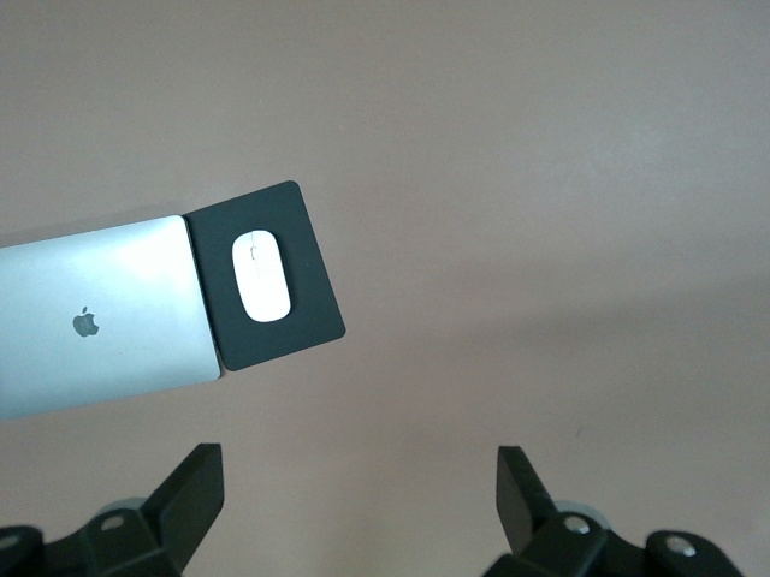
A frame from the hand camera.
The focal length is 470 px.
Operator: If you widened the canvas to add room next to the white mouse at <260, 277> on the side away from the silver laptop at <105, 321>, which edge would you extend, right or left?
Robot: right
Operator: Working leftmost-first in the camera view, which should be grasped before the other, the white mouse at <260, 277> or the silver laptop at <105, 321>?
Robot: the silver laptop
